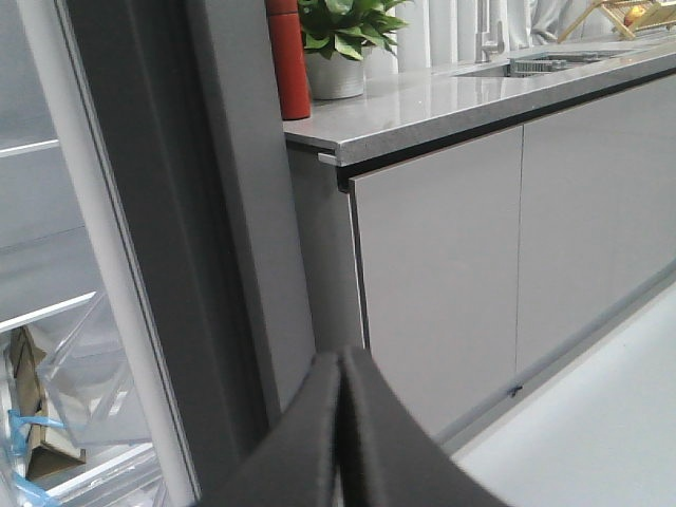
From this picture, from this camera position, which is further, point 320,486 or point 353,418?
point 353,418

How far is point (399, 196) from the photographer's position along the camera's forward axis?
36.97 inches

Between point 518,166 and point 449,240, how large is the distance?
24.3 cm

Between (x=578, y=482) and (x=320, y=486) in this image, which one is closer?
(x=320, y=486)

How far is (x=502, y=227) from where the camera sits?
1162 millimetres

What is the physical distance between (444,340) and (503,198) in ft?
1.110

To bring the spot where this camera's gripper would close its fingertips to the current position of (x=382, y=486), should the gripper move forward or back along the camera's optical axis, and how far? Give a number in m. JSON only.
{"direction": "back", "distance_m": 0.051}

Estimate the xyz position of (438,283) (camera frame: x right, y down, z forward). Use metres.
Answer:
(0.200, 0.085, 1.070)

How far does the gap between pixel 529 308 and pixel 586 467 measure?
38.5cm

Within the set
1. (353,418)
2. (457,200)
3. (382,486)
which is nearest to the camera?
(382,486)

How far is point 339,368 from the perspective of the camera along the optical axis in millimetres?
104

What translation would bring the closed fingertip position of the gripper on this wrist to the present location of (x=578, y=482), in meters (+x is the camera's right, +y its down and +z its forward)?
(0.500, 0.477, 0.989)

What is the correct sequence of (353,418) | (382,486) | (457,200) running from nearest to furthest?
(382,486) → (353,418) → (457,200)

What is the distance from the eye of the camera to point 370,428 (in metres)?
0.081

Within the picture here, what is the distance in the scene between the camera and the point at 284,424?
0.272 ft

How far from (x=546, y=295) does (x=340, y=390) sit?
1406 mm

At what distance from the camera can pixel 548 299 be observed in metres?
1.396

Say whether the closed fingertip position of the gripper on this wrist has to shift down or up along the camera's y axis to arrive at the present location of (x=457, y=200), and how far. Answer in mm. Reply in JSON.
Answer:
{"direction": "up", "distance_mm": 117}

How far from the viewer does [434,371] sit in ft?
3.784

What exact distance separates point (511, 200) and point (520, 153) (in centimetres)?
10.3

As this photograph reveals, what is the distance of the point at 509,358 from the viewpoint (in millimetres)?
1358

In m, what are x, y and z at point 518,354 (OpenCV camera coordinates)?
(0.466, 0.297, 1.378)

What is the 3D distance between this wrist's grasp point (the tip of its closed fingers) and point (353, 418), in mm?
30

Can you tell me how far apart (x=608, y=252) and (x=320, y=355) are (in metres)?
1.637

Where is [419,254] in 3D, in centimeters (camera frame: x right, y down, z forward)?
(15.2, 2.3, 101.0)

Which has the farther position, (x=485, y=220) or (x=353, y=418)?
(x=485, y=220)

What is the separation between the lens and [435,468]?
71 mm
